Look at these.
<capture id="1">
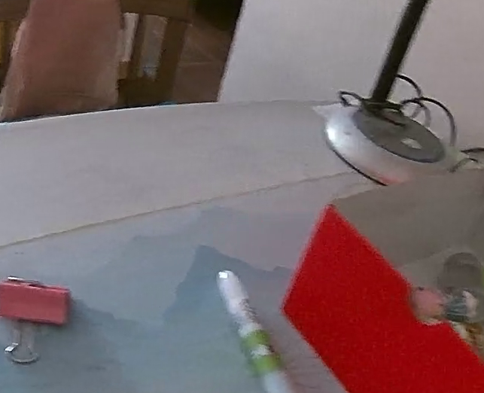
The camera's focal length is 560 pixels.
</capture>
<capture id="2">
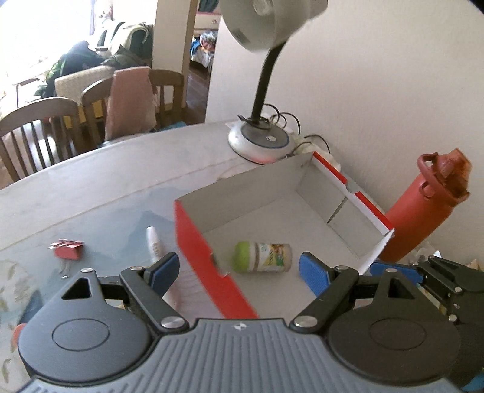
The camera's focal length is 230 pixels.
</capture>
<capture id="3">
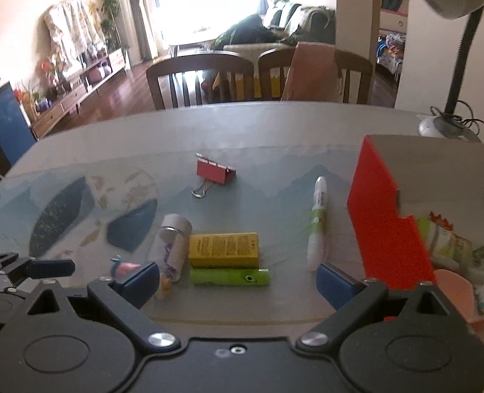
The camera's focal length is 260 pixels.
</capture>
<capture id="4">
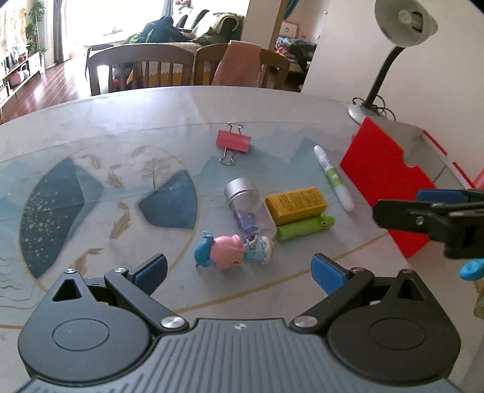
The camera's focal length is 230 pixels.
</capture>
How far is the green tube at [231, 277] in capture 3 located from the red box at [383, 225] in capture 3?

Looks like 151 mm.

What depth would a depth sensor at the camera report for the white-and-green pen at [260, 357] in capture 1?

I'd estimate 369 mm.

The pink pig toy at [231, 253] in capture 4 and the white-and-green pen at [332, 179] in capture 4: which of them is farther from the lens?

The white-and-green pen is farther.

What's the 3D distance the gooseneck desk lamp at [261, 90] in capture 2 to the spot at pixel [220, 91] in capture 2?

It comes to 550 mm.

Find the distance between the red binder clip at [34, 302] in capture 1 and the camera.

The depth is 352 mm.

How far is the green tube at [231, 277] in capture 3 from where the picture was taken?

Depth: 242 mm.

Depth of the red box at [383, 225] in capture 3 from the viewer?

I'd estimate 204 mm.

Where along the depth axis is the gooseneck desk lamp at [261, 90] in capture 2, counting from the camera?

I'd say 484 mm.

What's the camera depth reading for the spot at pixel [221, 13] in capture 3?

I'd estimate 3644 mm.

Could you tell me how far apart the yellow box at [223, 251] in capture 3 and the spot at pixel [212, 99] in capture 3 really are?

Estimated: 1886 mm.

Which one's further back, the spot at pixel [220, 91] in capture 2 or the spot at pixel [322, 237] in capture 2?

Farther: the spot at pixel [220, 91] in capture 2

